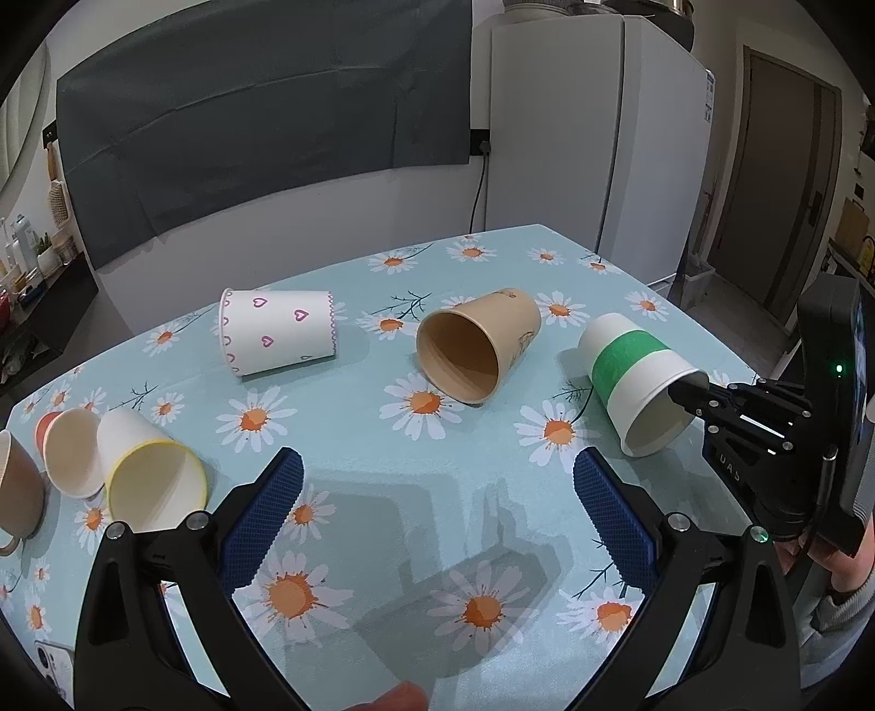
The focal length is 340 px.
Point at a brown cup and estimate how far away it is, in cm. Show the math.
Position in the image: (469, 344)
Edges: (435, 386), (508, 288)
Span in pixels = sqrt((508 - 435)^2 + (386 - 288)^2) = 122 px
Physical span: about 9.5 cm
Depth = focal length * physical span / span in pixels = 340 * 9.5 / 122 = 26.5 cm
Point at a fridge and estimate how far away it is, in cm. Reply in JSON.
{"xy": [600, 112], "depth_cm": 52.8}
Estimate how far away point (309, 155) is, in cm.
70.3
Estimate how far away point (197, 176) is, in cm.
58.6
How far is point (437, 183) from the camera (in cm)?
92.6
